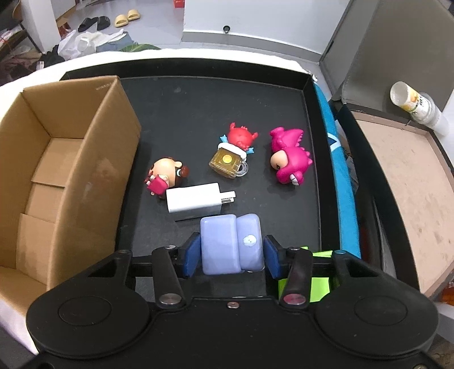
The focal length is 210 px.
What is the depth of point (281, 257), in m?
0.10
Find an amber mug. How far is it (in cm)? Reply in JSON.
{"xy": [230, 159], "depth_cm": 21.4}
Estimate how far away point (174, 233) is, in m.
0.20
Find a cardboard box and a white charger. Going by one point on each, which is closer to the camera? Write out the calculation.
Cardboard box: at (94, 159), depth ≈ 12.9 cm
White charger: at (193, 201), depth ≈ 17.9 cm
Compare the depths: 12.9 < 17.9
Closer to the camera: cardboard box
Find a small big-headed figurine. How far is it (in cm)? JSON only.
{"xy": [166, 173], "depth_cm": 19.0}
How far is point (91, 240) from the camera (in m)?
0.13
